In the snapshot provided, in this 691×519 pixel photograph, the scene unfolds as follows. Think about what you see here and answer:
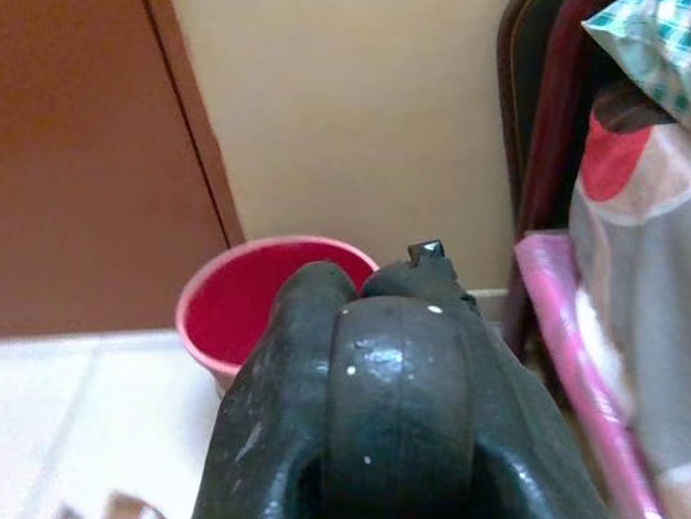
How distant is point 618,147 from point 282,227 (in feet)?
1.735

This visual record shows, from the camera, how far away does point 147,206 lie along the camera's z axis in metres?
0.877

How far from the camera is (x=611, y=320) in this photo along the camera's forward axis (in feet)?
1.787

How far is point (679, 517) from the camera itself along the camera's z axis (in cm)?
42.8

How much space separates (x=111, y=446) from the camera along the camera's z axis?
2.991 feet

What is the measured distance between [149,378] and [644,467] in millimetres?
823

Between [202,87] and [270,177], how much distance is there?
0.168 m

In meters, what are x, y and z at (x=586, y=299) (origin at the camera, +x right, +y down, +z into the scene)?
(0.270, 0.045, 0.613)

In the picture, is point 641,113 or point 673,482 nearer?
point 673,482

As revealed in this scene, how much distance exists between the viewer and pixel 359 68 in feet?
2.350

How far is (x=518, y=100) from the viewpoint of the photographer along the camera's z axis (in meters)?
0.690

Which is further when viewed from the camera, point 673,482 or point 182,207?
point 182,207

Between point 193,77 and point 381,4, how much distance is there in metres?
0.274

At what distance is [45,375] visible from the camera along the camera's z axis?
1044 mm

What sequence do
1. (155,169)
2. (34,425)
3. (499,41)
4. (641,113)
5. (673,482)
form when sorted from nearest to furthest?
(673,482), (641,113), (499,41), (155,169), (34,425)

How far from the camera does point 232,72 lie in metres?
0.729

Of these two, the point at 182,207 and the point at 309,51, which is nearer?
the point at 309,51

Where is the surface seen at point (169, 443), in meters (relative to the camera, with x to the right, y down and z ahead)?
(-0.297, 0.310, 0.905)

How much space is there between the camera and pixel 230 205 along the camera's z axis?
872 millimetres

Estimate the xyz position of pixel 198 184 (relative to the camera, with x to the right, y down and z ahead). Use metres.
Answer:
(-0.235, -0.120, 0.850)

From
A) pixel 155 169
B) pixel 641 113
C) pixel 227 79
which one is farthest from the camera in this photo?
pixel 155 169

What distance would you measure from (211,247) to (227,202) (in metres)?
0.104

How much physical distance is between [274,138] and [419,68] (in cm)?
23.1
